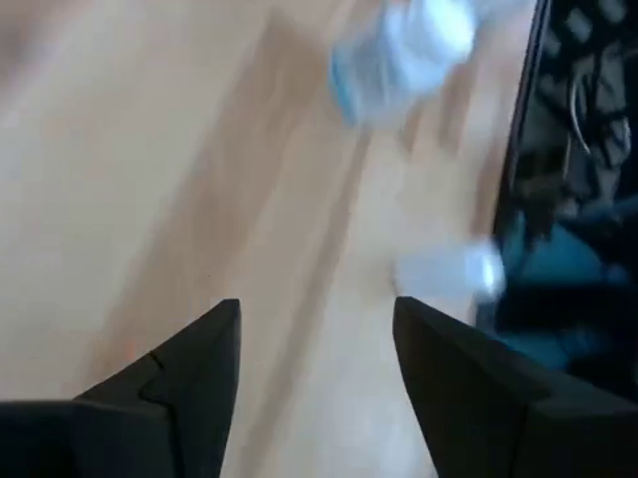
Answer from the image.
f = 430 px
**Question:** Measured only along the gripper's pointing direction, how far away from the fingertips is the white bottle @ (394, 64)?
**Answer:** 6.4 in or so.

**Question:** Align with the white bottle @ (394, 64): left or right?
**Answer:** The white bottle @ (394, 64)? right.

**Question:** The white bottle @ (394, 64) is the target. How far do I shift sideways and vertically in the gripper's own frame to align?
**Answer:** Go 2.1 in right and 2.7 in up.

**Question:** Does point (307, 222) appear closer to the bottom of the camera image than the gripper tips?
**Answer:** No.

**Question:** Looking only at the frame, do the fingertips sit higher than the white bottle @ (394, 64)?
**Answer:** No.

